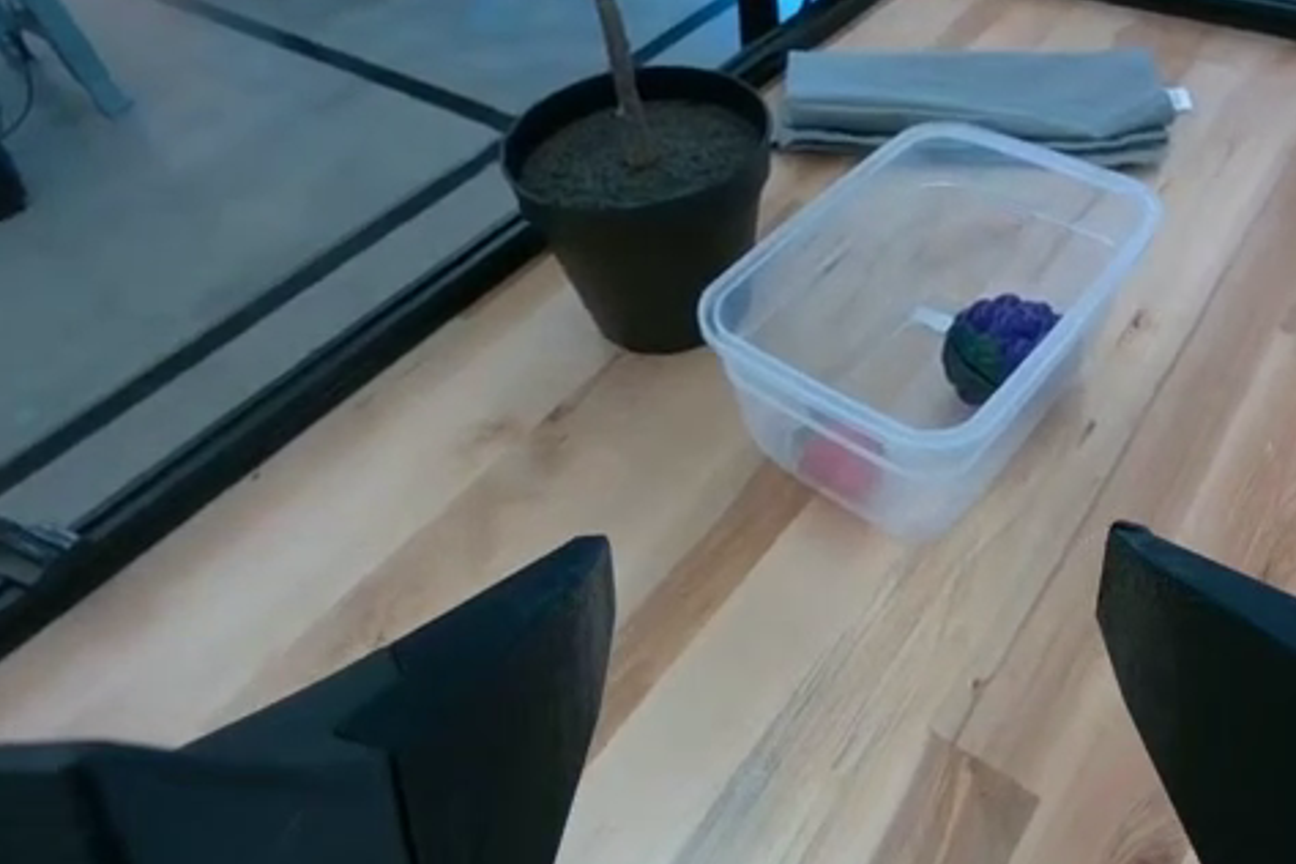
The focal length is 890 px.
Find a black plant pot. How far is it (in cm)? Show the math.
Location: (641, 255)
Endpoints: (520, 209), (756, 209)
Apparent size = 756 - 520 = 236 px
Physical size ≈ 10.1 cm
Depth = focal length * physical size / apparent size = 890 * 10.1 / 236 = 38.1 cm
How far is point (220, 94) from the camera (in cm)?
254.5
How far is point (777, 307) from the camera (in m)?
0.377
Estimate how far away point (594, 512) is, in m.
0.377
